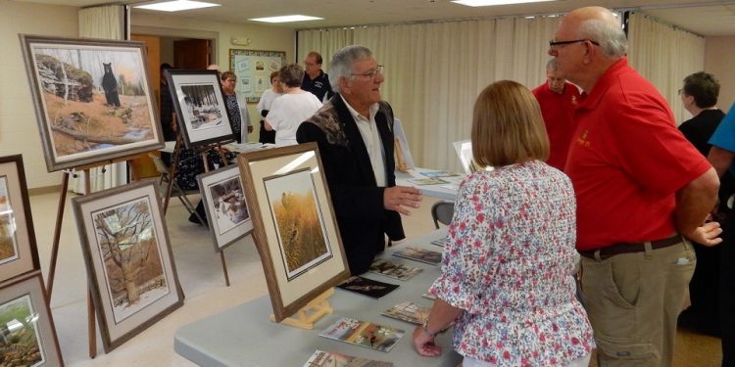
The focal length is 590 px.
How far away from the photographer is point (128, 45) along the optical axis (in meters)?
2.95

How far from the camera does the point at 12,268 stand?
240 centimetres

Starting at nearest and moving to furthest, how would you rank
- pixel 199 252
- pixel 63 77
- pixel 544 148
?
1. pixel 544 148
2. pixel 63 77
3. pixel 199 252

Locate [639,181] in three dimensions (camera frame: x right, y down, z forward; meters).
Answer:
(0.74, -0.01, 1.61)

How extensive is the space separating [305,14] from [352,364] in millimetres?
7454

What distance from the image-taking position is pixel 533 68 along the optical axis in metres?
7.88

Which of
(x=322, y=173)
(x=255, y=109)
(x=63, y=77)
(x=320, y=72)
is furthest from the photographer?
(x=255, y=109)

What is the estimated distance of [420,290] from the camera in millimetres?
1808

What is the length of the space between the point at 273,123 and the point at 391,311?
13.1ft

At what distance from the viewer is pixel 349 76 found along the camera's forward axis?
2.12 meters

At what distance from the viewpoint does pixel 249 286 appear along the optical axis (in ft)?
13.8

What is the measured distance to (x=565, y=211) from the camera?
50.2 inches

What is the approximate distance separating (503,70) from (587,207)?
268 inches

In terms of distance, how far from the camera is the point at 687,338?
345cm

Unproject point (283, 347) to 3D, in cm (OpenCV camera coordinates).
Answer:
(-20, 39, 139)

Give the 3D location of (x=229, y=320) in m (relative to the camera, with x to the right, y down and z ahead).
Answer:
(-0.36, 0.36, 1.54)

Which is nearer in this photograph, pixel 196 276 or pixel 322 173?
pixel 322 173

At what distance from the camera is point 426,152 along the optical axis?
29.8ft

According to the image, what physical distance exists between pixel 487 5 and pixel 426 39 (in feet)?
6.70

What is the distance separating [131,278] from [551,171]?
7.29 feet

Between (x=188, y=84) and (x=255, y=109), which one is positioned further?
(x=255, y=109)

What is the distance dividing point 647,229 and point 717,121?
7.42ft
